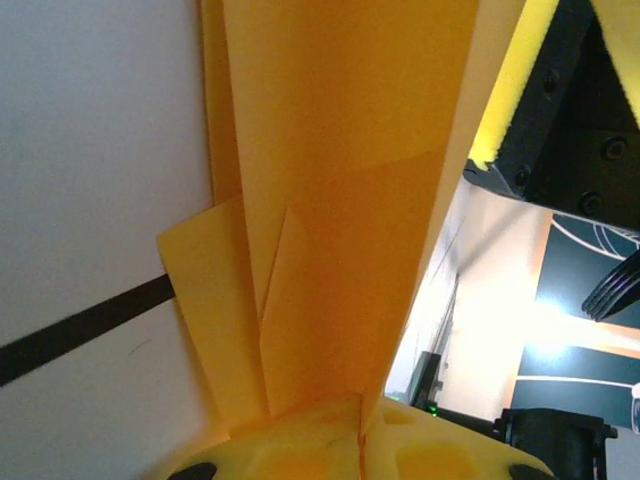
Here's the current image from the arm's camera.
**From fingertips to the thin orange-yellow paper sheet located at x=361, y=83, what's the distance?**
2.6 inches

